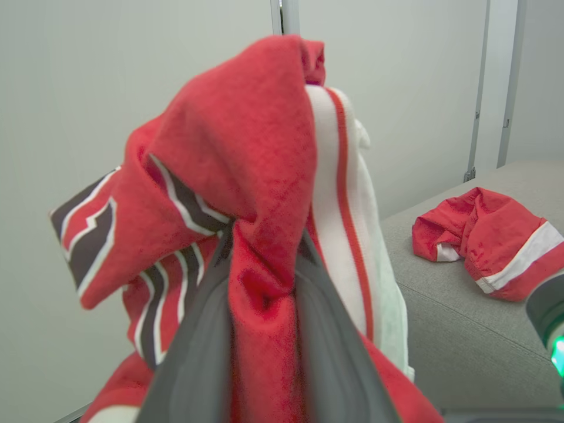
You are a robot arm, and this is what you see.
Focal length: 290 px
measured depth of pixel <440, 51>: 1.05m.
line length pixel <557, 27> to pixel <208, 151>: 1.47m.
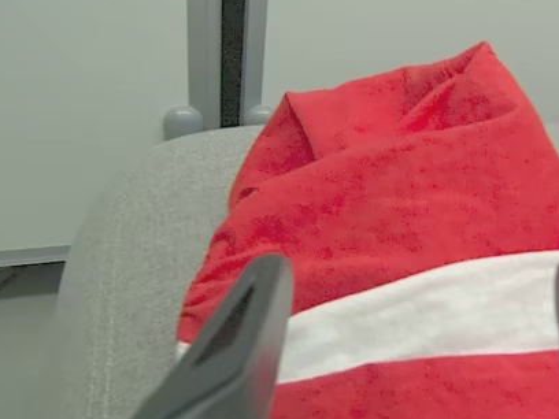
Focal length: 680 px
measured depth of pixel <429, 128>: 0.26m.
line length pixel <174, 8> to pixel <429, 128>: 0.47m.
